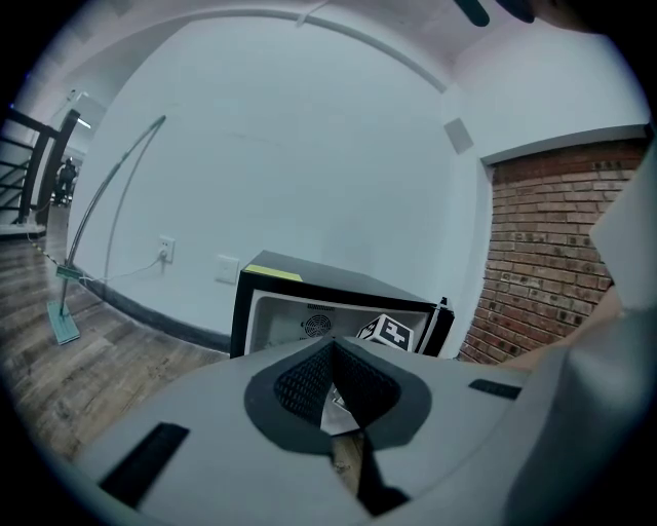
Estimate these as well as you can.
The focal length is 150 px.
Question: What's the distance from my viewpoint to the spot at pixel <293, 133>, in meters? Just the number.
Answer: 0.509

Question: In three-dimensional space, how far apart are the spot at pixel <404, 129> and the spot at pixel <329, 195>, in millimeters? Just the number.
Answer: 612

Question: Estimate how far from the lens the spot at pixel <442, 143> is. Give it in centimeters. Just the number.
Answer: 72.0

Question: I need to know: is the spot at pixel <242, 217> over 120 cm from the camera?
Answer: nope

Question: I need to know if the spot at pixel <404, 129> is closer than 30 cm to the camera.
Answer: nope

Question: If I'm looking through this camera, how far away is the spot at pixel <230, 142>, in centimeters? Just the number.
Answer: 45.4

